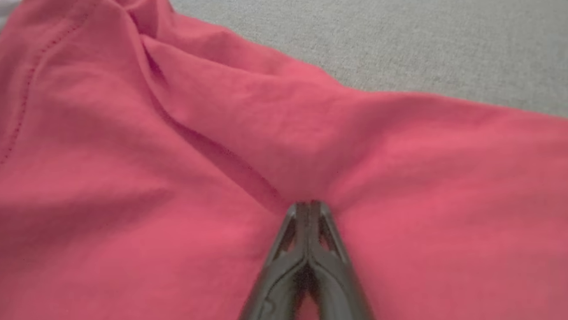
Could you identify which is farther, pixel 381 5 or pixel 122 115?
pixel 381 5

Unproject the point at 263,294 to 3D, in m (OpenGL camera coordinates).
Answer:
(-0.004, -0.030, -0.067)

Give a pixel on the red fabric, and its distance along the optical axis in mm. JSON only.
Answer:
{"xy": [119, 186], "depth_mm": 93}

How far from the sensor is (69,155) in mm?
99

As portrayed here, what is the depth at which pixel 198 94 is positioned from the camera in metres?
0.104

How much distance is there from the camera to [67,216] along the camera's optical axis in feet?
0.286

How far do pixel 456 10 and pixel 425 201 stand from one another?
6.89 inches

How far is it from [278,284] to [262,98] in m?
0.058

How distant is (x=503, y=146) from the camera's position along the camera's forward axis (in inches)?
3.30

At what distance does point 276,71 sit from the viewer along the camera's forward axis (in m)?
0.119

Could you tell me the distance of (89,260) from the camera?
83 millimetres

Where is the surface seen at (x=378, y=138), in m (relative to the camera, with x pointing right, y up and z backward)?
(0.029, 0.007, -0.095)

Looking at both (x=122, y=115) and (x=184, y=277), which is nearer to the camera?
(x=184, y=277)

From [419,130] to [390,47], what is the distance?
9.6cm

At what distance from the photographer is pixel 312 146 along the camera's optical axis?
9.5cm

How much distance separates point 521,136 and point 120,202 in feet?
0.380

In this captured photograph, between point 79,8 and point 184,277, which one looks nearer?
point 184,277

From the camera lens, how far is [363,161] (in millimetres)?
94
